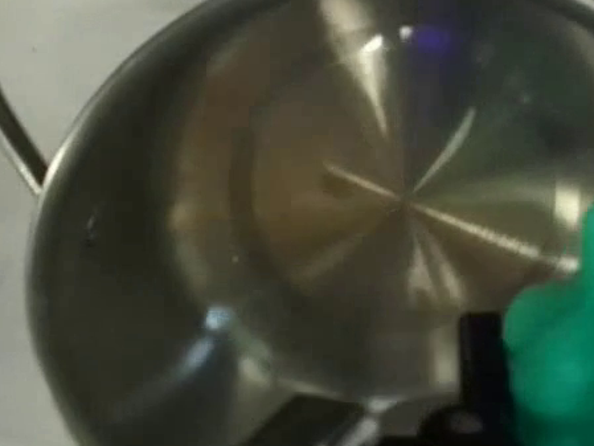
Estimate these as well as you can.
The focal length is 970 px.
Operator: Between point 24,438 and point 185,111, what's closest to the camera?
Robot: Point 185,111.
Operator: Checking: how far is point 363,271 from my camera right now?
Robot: The camera is 195 millimetres from point 363,271.
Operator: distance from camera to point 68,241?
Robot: Approximately 187 millimetres.
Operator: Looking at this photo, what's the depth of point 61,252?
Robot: I'd say 187 millimetres.
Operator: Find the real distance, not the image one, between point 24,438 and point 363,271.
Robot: ~131 millimetres
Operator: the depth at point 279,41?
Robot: Roughly 177 millimetres.
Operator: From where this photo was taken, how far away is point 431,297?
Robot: It's about 192 millimetres away.
